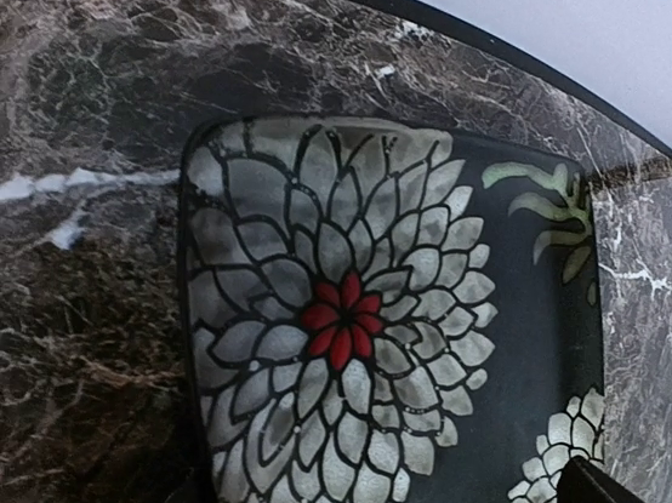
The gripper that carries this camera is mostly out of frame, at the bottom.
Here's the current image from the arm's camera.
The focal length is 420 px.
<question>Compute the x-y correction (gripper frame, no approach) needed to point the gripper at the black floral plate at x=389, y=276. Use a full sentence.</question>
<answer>The alignment correction needed for the black floral plate at x=389, y=276 in the tool frame is 1 mm to the right and 31 mm up.</answer>
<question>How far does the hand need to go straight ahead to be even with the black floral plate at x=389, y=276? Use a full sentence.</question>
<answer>Ignoring sideways offset, the black floral plate at x=389, y=276 is ahead of the fingertips along the approach axis by 58 mm.</answer>
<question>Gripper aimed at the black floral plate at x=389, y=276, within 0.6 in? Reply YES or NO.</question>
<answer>NO.</answer>
